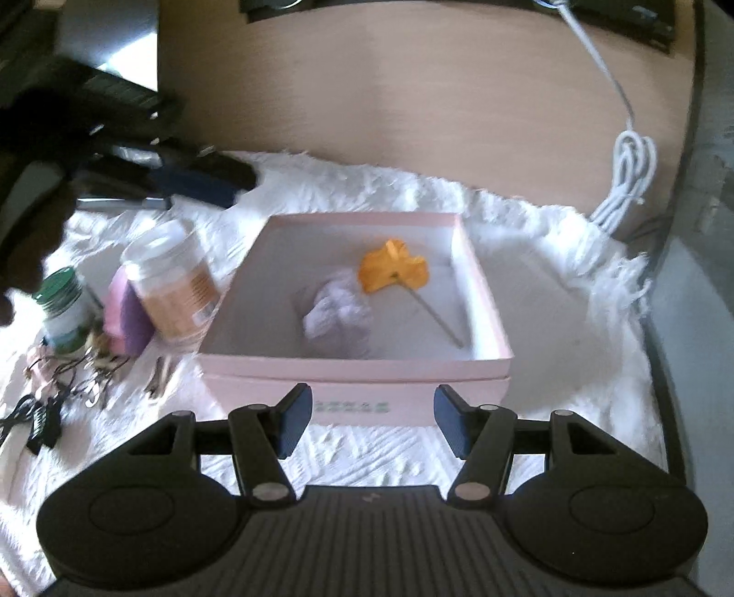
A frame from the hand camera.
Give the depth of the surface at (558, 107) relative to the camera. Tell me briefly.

10.6 inches.

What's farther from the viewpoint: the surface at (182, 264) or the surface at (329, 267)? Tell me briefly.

The surface at (329, 267) lies farther out.

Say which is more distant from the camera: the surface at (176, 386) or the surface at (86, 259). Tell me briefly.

The surface at (86, 259) is the farther one.

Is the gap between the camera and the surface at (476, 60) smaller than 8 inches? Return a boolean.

false

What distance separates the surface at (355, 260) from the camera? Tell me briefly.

13.8 inches from the camera.

